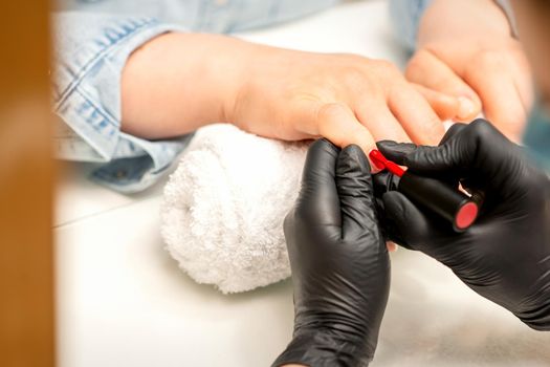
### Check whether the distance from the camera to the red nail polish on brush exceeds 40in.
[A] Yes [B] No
B

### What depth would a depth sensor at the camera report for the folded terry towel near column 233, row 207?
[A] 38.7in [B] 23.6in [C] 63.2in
B

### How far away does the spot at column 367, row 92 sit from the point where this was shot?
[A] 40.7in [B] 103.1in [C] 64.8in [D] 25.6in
D

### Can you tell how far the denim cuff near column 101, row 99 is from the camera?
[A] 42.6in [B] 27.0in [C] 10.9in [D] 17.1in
B

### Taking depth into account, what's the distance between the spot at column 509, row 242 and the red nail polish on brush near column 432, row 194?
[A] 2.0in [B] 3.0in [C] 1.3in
A

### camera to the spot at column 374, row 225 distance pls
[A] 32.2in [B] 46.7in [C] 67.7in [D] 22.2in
D

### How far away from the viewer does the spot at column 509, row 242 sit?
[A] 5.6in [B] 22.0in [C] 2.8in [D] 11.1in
B

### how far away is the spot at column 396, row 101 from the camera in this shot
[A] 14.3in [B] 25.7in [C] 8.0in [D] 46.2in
B

